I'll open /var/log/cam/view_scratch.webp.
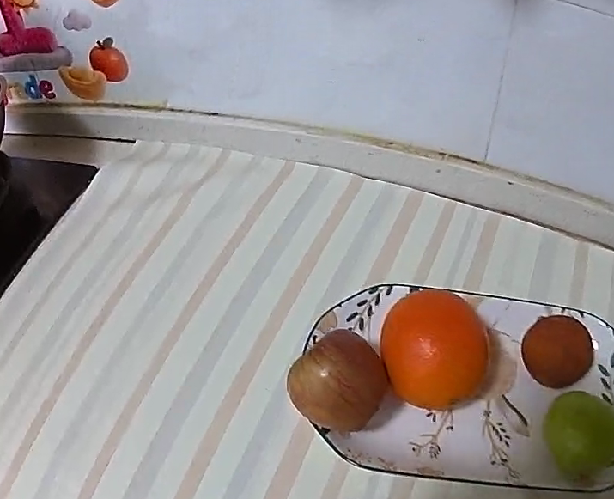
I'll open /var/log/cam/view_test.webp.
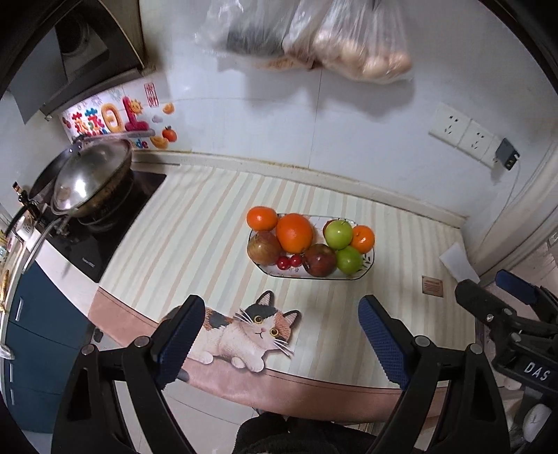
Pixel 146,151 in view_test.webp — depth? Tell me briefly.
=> Roughly 63.2 centimetres.
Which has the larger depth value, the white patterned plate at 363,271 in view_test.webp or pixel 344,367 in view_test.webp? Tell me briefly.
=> The white patterned plate at 363,271 in view_test.webp, I'd say.
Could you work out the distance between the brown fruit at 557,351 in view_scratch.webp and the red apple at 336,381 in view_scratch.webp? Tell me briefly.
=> Around 16.3 centimetres, point to point.
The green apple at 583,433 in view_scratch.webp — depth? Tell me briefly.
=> Close to 29.6 centimetres.
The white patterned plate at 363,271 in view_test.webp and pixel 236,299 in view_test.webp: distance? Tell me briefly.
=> Best guess: 26.7 centimetres.
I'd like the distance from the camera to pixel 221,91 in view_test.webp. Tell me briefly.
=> 41.9 centimetres or so.
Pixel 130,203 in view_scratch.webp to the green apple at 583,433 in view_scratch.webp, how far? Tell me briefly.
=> Around 50.2 centimetres, point to point.
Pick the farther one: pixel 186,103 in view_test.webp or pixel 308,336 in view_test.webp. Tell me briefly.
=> Pixel 186,103 in view_test.webp, by depth.
